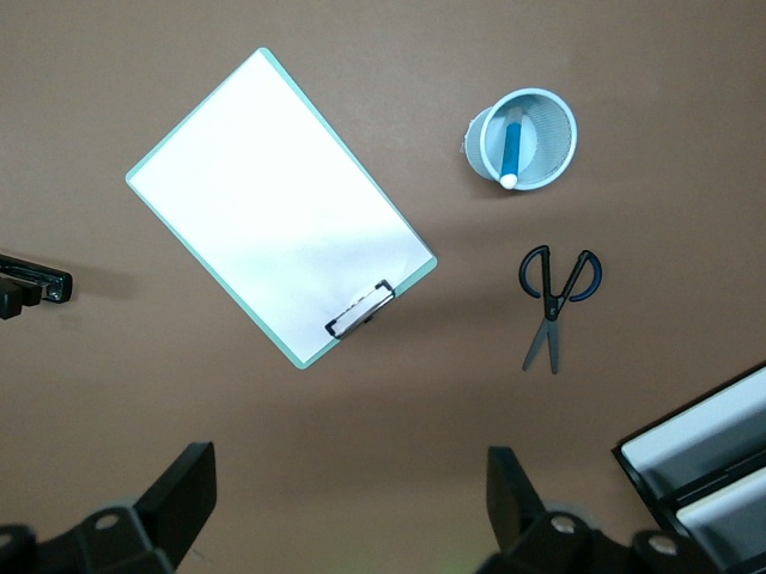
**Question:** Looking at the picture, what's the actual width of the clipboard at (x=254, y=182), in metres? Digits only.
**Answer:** 0.306

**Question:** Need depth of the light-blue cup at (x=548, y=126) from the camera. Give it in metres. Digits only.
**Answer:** 0.464

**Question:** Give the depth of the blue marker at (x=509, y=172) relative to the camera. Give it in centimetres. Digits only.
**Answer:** 41.8

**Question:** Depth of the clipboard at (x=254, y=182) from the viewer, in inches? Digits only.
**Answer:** 20.8

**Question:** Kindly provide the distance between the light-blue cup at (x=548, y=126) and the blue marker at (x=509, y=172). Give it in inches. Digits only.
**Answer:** 3.6

